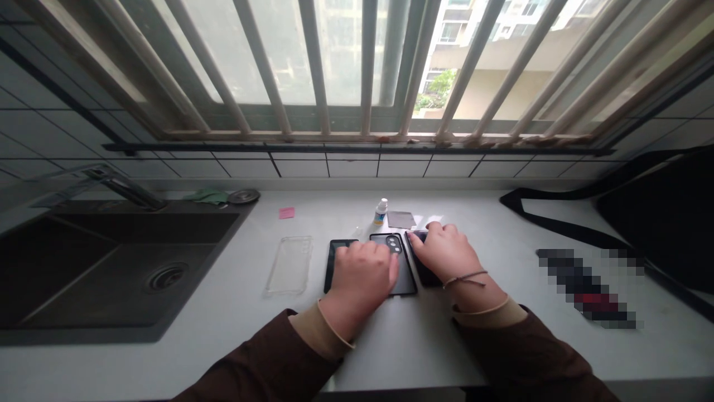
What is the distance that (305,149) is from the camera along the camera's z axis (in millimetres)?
474

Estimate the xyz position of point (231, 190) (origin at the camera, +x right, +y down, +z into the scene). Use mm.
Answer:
(-416, -47, 568)

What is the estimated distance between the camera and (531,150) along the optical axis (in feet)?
1.657

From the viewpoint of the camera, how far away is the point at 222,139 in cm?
45.6

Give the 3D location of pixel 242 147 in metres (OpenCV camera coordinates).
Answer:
(-0.315, -0.190, 0.471)

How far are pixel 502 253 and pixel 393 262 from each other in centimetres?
28.8

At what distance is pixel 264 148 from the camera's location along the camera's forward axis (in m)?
0.468

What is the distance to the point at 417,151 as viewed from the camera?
49.4cm

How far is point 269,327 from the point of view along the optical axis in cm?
23.3

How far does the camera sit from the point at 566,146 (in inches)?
19.41

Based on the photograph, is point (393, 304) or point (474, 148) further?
point (474, 148)

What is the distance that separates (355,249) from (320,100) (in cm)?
42.4

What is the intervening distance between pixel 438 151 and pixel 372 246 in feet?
1.299

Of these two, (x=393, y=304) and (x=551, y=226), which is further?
(x=551, y=226)

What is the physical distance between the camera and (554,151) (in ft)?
1.658

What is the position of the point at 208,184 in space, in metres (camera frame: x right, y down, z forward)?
(-0.493, -0.075, 0.574)

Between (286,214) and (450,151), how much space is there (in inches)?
20.33

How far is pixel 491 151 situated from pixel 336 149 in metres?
0.433

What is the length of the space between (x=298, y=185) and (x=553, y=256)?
688 millimetres

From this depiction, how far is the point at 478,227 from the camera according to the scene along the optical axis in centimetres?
47.8
